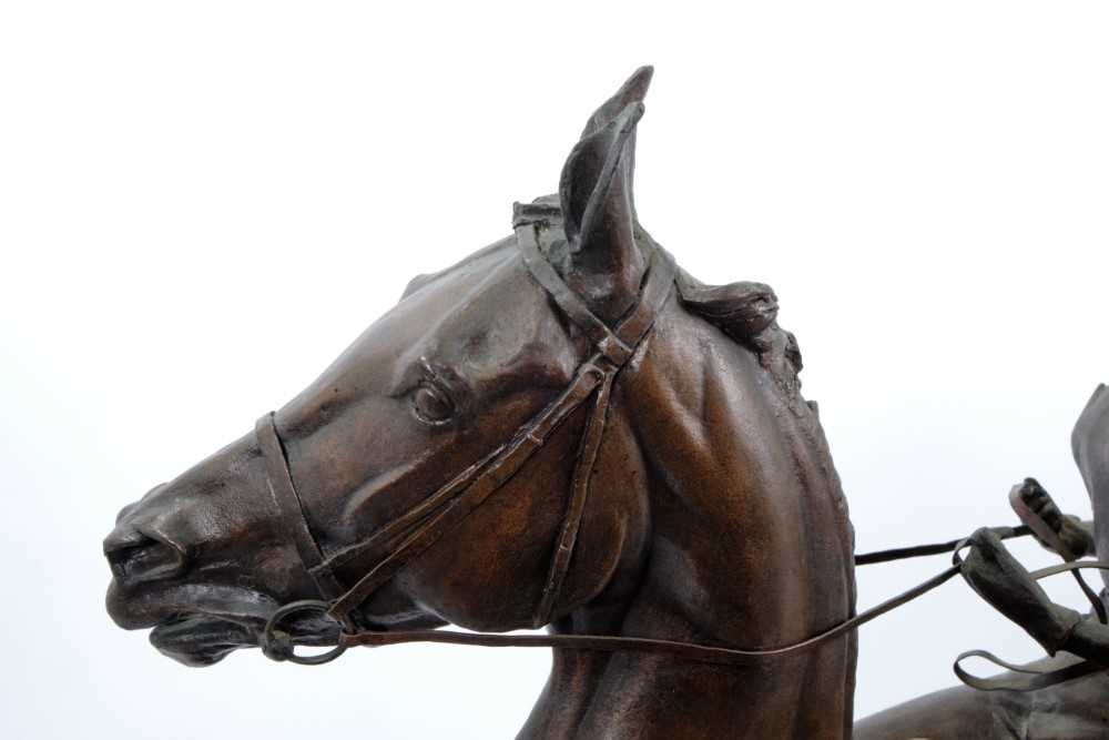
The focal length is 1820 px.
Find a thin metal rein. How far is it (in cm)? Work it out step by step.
Location: (641, 641)
Edges: (339, 641), (956, 570)
Apparent size = √((956 - 339)² + (641 - 570)²) = 621 px
True size ≈ 15.0 cm
Distance = focal length × true size / apparent size = 1820 × 15.0 / 621 = 44.0 cm
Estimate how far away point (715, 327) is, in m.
0.440
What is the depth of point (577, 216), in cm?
42.2
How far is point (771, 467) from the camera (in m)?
0.434
